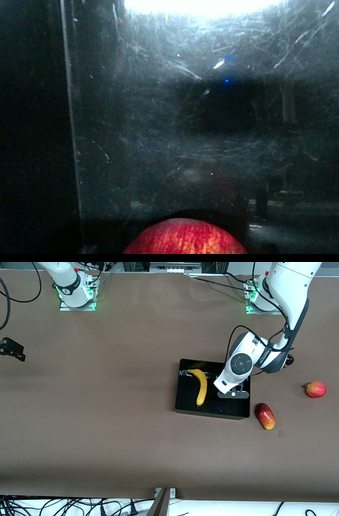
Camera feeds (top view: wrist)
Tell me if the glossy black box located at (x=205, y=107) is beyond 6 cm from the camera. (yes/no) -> Yes.
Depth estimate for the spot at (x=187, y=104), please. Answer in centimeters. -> Roughly 15 cm.
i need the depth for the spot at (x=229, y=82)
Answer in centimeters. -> Roughly 14 cm.
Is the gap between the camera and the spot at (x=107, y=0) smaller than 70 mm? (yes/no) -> No.
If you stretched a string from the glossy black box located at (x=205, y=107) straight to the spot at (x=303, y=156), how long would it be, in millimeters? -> Roughly 56 mm.
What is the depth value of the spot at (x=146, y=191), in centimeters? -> Roughly 17 cm.
